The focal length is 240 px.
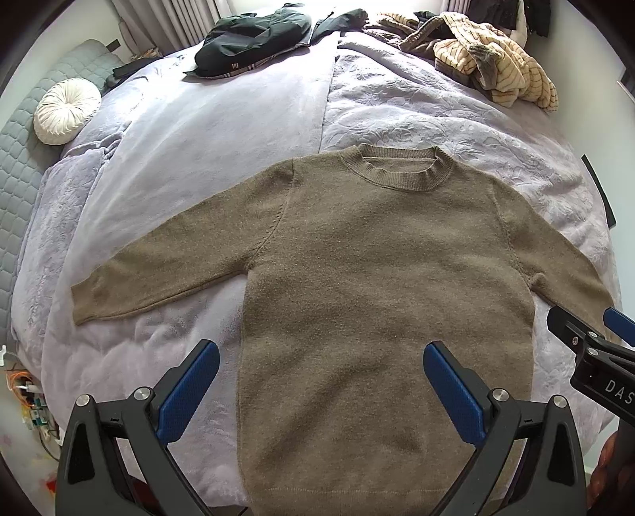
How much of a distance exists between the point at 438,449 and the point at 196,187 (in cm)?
49.4

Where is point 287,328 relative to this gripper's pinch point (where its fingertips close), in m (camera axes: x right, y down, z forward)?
(-0.037, 0.032, 0.143)

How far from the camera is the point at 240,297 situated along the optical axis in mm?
289

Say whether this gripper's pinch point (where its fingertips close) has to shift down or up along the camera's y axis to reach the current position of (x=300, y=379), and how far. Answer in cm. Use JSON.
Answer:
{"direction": "down", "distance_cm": 8.7}

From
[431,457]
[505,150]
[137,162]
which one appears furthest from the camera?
[137,162]

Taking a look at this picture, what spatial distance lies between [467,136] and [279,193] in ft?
1.110

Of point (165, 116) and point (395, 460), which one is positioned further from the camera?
point (165, 116)

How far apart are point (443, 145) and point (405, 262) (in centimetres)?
22.5

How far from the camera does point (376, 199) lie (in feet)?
1.016

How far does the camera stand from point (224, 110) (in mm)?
395

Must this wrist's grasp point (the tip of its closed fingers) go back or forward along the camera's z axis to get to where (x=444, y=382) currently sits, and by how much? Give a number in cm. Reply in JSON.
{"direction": "back", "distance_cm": 4.1}

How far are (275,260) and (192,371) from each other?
213mm

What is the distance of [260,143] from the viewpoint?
365mm

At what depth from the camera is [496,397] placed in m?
0.062

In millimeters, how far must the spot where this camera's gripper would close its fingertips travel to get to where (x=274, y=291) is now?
161

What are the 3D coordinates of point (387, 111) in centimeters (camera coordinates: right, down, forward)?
(12.5, -29.0, 37.1)

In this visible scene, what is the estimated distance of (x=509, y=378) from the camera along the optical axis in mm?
220

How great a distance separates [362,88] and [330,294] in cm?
41.8

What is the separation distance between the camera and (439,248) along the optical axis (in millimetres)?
290

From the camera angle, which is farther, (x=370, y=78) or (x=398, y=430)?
(x=370, y=78)

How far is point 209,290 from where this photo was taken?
0.962ft

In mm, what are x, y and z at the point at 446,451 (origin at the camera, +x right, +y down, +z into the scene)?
(147, 211, 198)

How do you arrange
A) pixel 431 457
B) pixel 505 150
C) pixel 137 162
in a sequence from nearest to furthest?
pixel 431 457
pixel 505 150
pixel 137 162

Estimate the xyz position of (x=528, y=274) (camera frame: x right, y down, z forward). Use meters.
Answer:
(0.308, 0.006, 0.265)

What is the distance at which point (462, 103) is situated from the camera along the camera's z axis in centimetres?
35.4

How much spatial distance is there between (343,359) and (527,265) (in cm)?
30.1

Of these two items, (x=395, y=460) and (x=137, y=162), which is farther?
(x=137, y=162)
